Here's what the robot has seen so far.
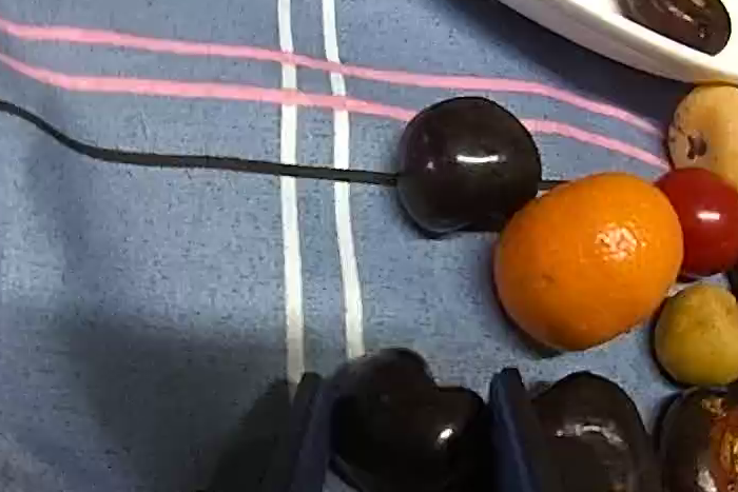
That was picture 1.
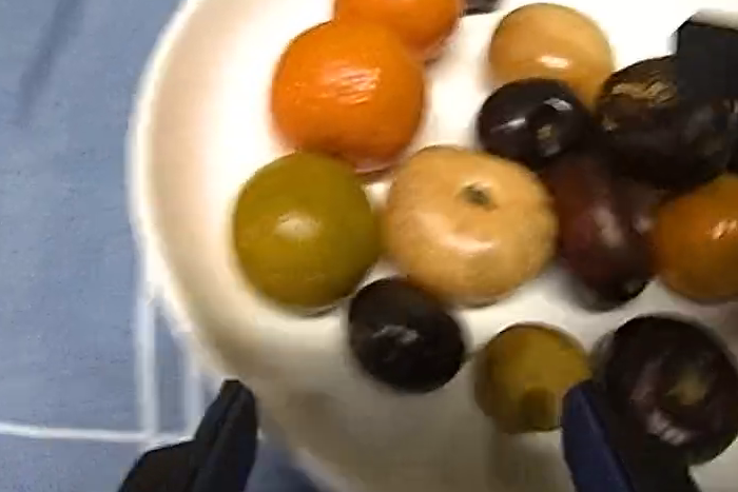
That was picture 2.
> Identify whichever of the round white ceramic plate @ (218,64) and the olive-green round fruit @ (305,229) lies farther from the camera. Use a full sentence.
As for the round white ceramic plate @ (218,64) and the olive-green round fruit @ (305,229), the farther away is the round white ceramic plate.
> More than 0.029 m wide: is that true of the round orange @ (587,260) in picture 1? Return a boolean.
True
